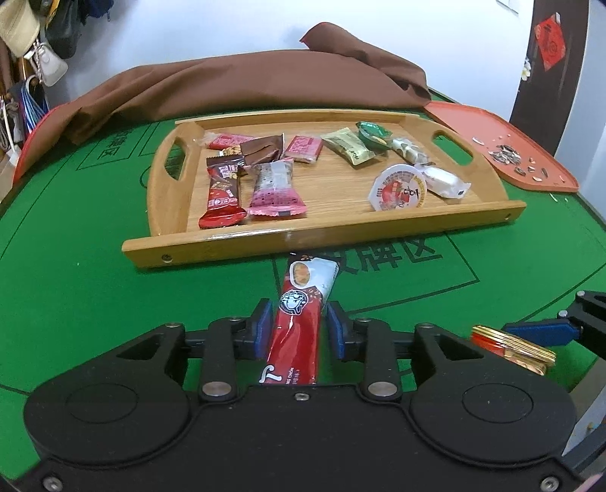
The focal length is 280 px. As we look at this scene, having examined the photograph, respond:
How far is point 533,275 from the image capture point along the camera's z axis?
202mm

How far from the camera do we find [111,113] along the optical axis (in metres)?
0.369

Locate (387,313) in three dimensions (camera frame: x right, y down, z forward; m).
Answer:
(0.057, 0.050, 0.177)

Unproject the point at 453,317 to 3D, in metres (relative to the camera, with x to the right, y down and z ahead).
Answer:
(0.107, 0.055, 0.174)

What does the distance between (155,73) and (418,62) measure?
3.316ft

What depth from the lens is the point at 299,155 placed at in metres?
0.292

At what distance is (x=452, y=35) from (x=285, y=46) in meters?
0.723

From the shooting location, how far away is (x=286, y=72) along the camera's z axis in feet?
1.532

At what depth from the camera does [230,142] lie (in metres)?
0.315

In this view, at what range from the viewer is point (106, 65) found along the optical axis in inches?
27.38

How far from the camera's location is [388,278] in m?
0.199

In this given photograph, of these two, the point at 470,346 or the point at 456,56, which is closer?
the point at 470,346

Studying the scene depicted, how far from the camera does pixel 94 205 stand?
25.2cm

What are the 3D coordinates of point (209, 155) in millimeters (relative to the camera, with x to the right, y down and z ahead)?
(-106, -97, 305)

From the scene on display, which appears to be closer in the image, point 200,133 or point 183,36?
point 200,133

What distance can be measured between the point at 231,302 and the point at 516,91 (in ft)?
5.545

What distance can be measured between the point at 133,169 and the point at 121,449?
0.349 metres

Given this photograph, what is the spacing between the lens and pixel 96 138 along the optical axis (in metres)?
0.394

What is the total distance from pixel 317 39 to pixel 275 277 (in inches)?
29.05

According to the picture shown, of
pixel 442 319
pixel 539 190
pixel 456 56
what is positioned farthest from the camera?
pixel 456 56

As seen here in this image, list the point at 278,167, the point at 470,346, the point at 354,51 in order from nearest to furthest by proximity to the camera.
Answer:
the point at 470,346 → the point at 278,167 → the point at 354,51

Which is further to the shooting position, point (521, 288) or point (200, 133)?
point (200, 133)

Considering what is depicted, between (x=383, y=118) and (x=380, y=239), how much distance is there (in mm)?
270
